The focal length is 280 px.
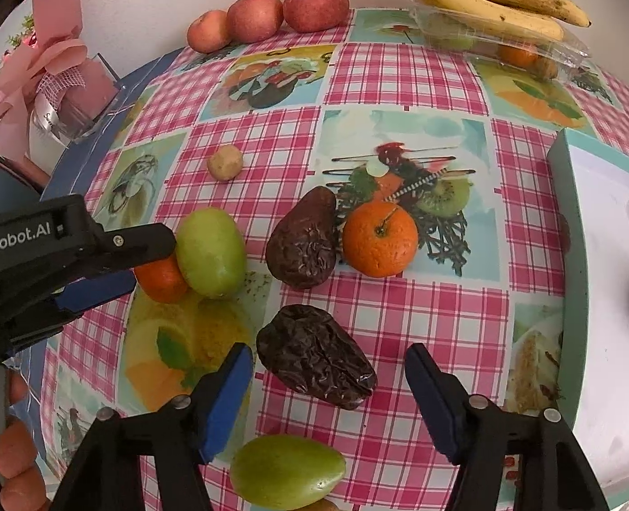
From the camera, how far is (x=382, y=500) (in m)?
0.10

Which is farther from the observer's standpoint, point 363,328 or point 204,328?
point 204,328

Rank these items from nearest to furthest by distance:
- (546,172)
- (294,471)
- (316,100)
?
(294,471) → (546,172) → (316,100)

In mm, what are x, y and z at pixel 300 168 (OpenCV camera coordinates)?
(-9, -57, 174)

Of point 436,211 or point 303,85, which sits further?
point 303,85

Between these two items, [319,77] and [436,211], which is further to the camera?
[319,77]

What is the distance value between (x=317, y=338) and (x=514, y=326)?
0.10m

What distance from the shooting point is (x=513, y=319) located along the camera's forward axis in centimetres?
11.2

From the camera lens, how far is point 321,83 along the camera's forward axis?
0.651 ft

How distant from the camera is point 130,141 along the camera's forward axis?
0.25m

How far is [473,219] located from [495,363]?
0.08 meters

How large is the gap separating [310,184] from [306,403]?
126mm

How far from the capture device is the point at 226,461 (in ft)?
0.39

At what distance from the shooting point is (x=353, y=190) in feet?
0.52

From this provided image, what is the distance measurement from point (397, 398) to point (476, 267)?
78 mm

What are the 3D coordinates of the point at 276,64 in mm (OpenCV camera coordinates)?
(-40, -192, 227)

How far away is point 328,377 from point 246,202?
12.1 centimetres

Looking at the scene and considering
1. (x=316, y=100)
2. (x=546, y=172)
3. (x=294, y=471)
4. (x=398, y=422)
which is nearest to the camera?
(x=294, y=471)

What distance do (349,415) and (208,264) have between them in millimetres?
102

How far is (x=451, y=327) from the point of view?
12.0 cm

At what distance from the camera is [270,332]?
4.35 inches

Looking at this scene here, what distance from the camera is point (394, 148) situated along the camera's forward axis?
0.532 feet

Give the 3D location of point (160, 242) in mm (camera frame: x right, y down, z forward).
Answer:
(-78, -8, 124)
